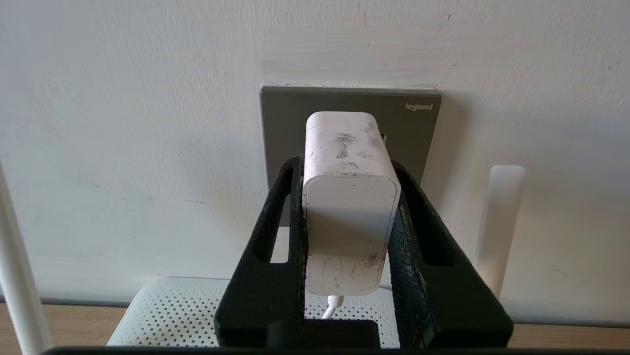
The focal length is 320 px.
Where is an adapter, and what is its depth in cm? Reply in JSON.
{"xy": [351, 197], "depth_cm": 9.9}
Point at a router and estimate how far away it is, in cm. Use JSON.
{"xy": [168, 311], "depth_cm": 22.9}
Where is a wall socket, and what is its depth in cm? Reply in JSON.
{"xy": [418, 128], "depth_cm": 16.6}
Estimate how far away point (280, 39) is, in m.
0.150
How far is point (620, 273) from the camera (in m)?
0.238
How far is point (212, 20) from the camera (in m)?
0.145
